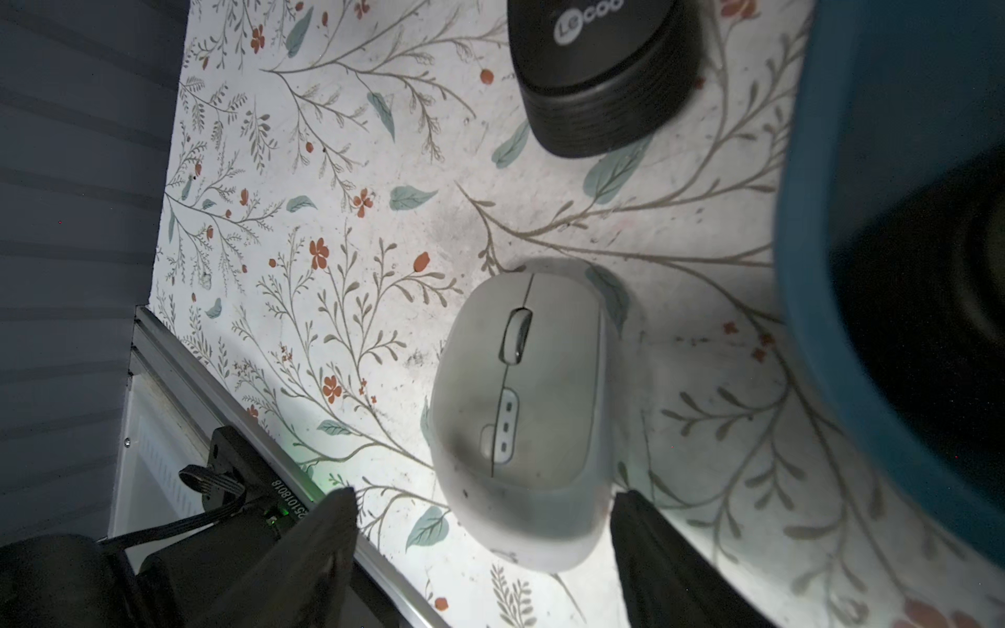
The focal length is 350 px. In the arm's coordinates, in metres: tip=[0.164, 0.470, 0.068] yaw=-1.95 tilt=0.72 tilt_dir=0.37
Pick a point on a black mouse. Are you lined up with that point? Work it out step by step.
Black mouse: pixel (603, 81)
Where the gripper would land if lowered vertically: (509, 491)
Error right in the picture ≈ 0.026 m
Error up in the picture ≈ 0.114 m
Picture right, in the arm's axes = (cos(yaw), sin(yaw)) = (cos(-1.95), sin(-1.95)) = (-0.370, -0.929)
Picture up, in the arm's axes = (-sin(yaw), cos(yaw)) = (0.929, -0.370)
Move = error right × picture right + error up × picture up = 0.026 × (-0.370, -0.929) + 0.114 × (0.929, -0.370) = (0.096, -0.066) m
New position = tip + move = (0.164, 0.470) + (0.096, -0.066) = (0.260, 0.404) m
Length of the move = √(0.096² + (-0.066)²) = 0.116 m
Lined up (within 0.02 m)? 0.116 ≥ 0.02, so no
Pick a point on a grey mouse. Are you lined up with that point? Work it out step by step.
Grey mouse: pixel (521, 407)
Where the gripper would land if lowered vertically: (509, 491)
Error right in the picture ≈ 0.002 m
Error up in the picture ≈ 0.022 m
Picture right, in the arm's axes = (cos(yaw), sin(yaw)) = (cos(-1.95), sin(-1.95)) = (-0.370, -0.929)
Picture up, in the arm's axes = (-sin(yaw), cos(yaw)) = (0.929, -0.370)
Move = error right × picture right + error up × picture up = 0.002 × (-0.370, -0.929) + 0.022 × (0.929, -0.370) = (0.020, -0.010) m
New position = tip + move = (0.164, 0.470) + (0.020, -0.010) = (0.184, 0.460) m
Length of the move = √(0.020² + (-0.010)²) = 0.022 m
Lined up (within 0.02 m)? 0.022 ≥ 0.02, so no
